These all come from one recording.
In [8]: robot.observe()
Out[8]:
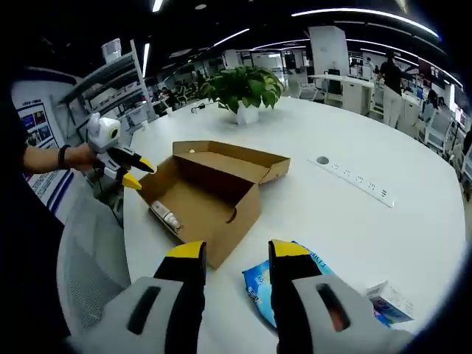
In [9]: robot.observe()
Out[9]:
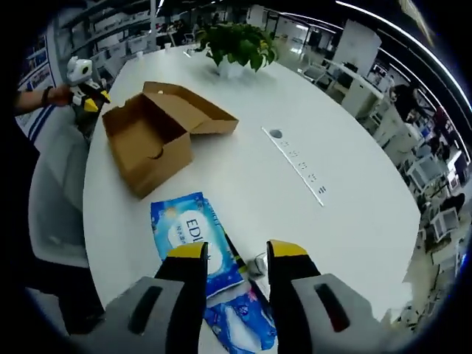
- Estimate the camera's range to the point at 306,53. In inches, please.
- Approximately 133.7 inches
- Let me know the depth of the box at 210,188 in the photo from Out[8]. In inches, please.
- Approximately 15.5 inches
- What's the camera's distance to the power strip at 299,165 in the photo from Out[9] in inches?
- Approximately 15.1 inches
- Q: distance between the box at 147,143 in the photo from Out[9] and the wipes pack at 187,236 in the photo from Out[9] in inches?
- Approximately 11.2 inches
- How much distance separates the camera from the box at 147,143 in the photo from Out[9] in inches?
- Approximately 14.6 inches
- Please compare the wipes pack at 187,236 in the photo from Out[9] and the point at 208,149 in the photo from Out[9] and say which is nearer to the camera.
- The wipes pack at 187,236 in the photo from Out[9]
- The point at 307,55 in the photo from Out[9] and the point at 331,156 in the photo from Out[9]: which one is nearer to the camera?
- The point at 331,156 in the photo from Out[9]
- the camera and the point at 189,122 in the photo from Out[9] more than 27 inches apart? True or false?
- False
